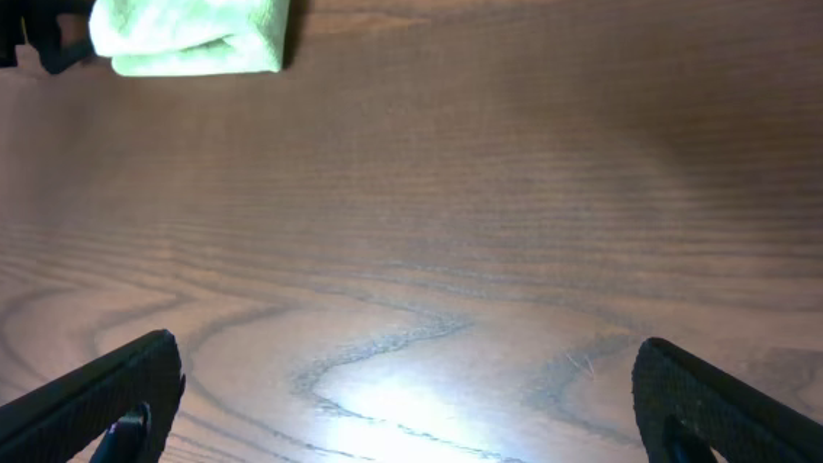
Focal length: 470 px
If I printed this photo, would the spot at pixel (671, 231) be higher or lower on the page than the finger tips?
Higher

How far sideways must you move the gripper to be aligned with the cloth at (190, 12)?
Left 142 millimetres

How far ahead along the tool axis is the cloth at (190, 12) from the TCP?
About 259 millimetres

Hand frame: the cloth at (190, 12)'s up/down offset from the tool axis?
Up 55 millimetres

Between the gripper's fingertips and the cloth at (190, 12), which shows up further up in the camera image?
The cloth at (190, 12)

